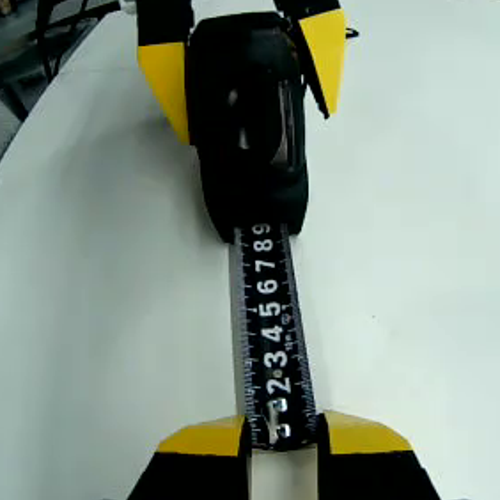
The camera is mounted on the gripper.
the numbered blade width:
2.3 centimetres
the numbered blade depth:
13.9 centimetres
